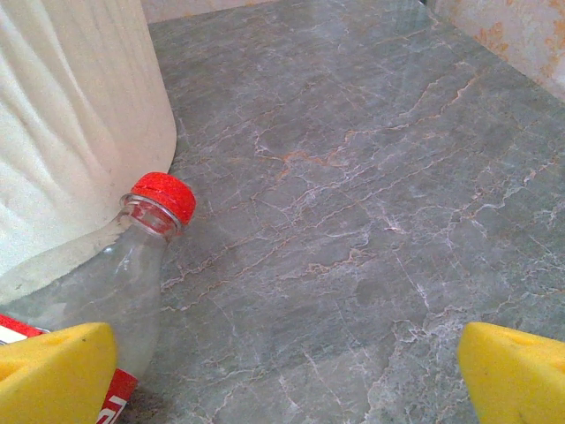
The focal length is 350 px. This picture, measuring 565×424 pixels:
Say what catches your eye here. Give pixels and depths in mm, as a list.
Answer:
- bin (71, 132): 141 mm
- red-capped bottle (146, 265): 149 mm

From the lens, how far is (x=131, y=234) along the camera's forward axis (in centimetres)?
14.8

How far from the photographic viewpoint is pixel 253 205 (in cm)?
20.5

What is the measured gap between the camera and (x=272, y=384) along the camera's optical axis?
143mm

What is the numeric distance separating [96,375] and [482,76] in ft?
1.040

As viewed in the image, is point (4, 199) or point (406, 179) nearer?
point (4, 199)

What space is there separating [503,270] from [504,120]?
12.5 centimetres

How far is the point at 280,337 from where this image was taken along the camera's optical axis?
0.509ft

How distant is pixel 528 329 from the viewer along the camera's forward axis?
0.151m

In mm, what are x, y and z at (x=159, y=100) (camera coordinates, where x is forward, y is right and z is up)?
(205, -75, 65)

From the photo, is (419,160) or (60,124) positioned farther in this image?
(419,160)

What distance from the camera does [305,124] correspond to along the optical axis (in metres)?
0.250

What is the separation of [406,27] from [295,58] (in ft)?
0.396

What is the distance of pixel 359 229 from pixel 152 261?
0.107m

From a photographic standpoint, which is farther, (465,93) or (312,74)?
(312,74)

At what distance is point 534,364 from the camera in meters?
0.068

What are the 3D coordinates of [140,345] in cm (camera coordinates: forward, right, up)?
(13.8, -5.8, -5.5)

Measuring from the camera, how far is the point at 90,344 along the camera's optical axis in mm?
82
